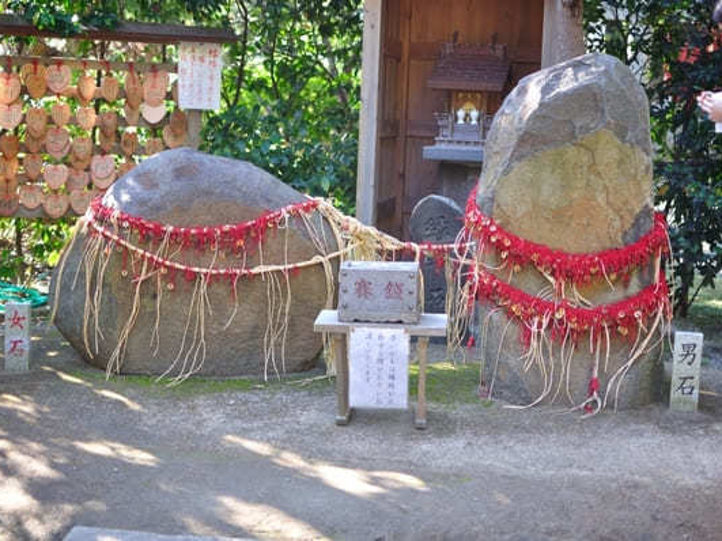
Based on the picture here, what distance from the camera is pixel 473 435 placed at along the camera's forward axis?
4.38 m

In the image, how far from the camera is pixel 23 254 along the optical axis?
8.51m

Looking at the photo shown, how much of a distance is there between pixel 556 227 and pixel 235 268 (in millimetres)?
1671

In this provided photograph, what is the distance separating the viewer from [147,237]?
513 centimetres

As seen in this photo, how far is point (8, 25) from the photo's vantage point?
21.3 feet

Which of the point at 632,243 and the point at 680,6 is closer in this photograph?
the point at 632,243

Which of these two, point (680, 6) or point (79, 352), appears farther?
point (680, 6)

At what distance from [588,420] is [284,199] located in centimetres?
197

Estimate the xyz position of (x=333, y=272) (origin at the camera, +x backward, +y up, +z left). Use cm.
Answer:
(-527, -1, 15)

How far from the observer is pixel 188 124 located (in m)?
6.91

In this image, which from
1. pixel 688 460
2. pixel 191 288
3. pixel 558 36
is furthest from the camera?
pixel 558 36

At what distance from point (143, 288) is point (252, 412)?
38.3 inches

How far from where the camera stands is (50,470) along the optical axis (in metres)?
3.86

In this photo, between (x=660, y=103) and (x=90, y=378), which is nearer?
(x=90, y=378)

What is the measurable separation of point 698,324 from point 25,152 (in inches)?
194

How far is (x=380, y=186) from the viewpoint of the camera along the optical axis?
283 inches

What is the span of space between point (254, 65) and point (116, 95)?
2.55 metres

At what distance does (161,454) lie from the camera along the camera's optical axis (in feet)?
13.4

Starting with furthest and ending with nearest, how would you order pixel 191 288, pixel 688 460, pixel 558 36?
1. pixel 558 36
2. pixel 191 288
3. pixel 688 460

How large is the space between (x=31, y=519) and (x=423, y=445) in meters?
1.66

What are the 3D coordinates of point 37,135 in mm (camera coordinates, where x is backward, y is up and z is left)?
(-6728, 931, 2227)

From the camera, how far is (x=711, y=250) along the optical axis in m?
6.47

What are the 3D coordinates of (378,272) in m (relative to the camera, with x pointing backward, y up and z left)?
(-4.39, -0.01, -0.08)
